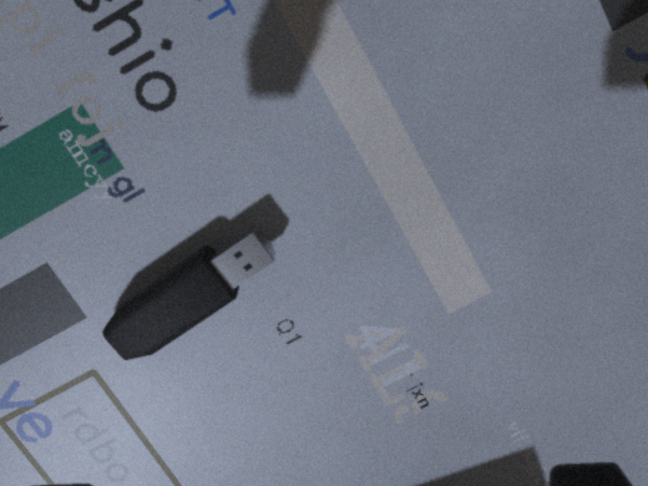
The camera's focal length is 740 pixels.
Relative to the camera, the plug at 186,295 sits at a depth of 16.3 cm.
Point 497,15 is at a depth of 15.4 cm.
Point 347,485 sits 19.2 cm from the camera.
